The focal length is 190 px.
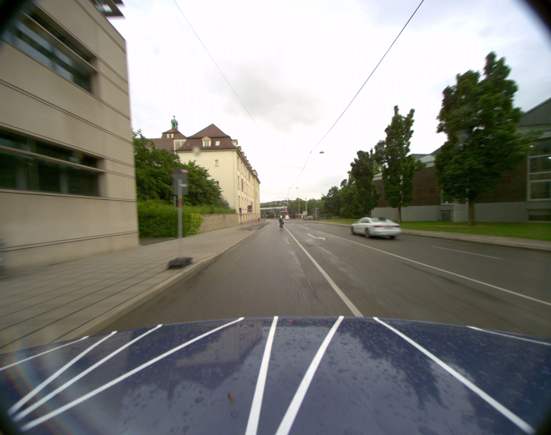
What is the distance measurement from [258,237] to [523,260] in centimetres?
1455

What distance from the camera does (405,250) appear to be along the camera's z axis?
939 cm

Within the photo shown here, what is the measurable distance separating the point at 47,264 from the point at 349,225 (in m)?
33.3

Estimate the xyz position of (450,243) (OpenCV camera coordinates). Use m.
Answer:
(10.16, 1.41, 11.27)

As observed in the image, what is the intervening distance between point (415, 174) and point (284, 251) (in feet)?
86.0

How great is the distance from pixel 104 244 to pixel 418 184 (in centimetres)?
3922

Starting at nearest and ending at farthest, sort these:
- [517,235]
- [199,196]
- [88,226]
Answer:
1. [88,226]
2. [517,235]
3. [199,196]

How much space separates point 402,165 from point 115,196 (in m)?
31.0

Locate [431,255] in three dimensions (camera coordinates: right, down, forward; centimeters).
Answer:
(656, 151, 820)

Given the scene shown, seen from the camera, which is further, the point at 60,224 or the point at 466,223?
the point at 466,223

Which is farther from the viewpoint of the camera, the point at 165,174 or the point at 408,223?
the point at 408,223

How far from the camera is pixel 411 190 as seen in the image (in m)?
27.0

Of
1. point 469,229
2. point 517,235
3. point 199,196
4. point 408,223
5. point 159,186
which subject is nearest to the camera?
point 517,235

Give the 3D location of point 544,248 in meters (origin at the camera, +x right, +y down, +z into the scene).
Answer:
(12.08, 1.29, 8.71)

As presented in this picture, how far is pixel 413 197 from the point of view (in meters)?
28.5

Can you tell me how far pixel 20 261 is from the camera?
559 cm

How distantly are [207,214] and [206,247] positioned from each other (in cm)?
1239

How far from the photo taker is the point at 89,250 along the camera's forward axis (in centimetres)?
761

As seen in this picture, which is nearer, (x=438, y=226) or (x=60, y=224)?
(x=60, y=224)

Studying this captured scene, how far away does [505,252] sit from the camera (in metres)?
8.68

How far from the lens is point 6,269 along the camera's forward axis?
530cm

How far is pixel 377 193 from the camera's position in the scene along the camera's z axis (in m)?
36.5

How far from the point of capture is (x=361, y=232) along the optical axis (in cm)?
1461
